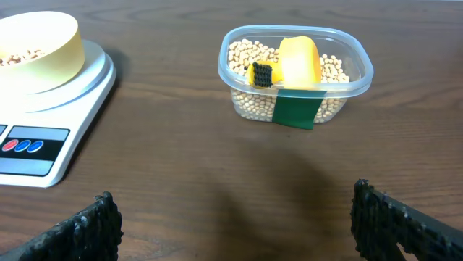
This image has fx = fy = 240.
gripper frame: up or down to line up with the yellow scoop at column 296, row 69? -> up
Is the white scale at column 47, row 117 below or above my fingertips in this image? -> Above.
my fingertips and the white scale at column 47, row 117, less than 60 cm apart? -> Yes.
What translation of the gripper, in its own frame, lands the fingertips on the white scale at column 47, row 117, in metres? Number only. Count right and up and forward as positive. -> [-0.207, -0.026, 0.172]
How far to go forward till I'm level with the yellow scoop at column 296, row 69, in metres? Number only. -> 0.160
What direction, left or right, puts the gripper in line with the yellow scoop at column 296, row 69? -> right
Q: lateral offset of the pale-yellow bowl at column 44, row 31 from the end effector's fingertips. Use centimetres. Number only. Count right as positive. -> -24.3
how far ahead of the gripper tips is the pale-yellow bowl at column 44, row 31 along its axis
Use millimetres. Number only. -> 255
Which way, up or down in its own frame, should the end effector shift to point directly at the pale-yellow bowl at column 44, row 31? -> up
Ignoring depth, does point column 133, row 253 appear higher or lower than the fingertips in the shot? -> Lower.
